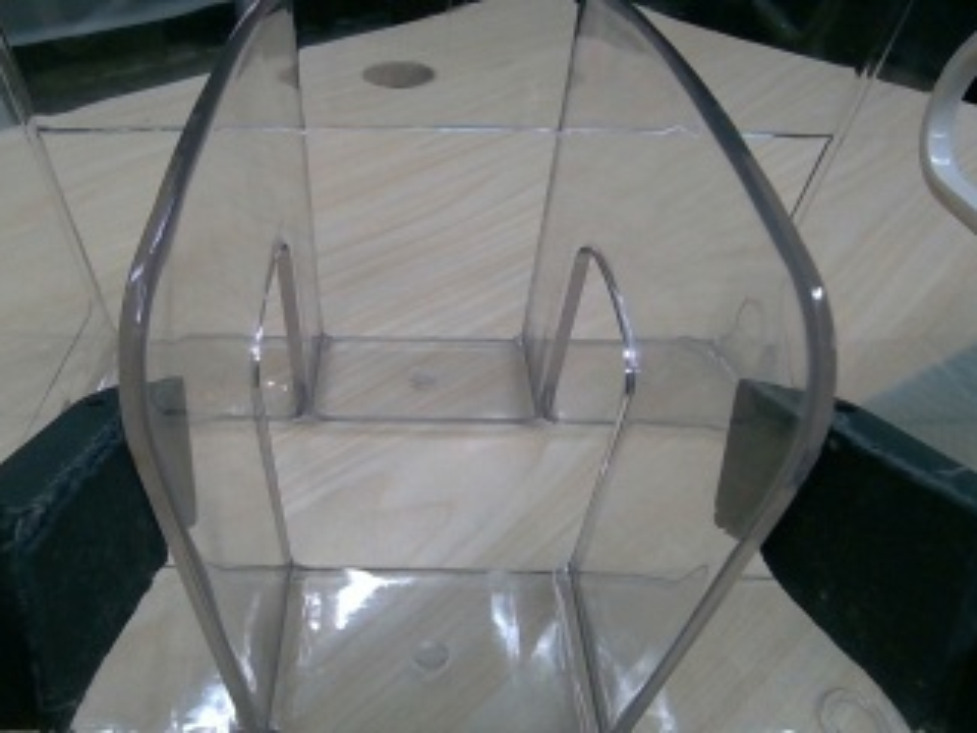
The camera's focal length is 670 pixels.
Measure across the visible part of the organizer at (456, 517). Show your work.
Physical size: about 7.5 cm
Opposite edges: (120, 366), (831, 366)
Size in the image = 831 - 120 = 711 px
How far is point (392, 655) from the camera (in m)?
0.171
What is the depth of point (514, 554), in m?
0.191
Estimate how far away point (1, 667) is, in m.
0.061
